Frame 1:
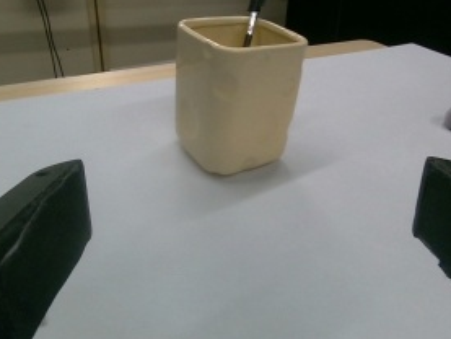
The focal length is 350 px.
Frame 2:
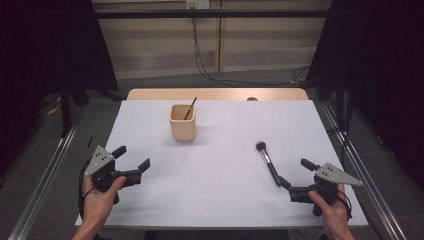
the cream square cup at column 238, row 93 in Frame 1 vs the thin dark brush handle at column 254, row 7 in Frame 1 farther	the thin dark brush handle
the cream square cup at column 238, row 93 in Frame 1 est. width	9.6 centimetres
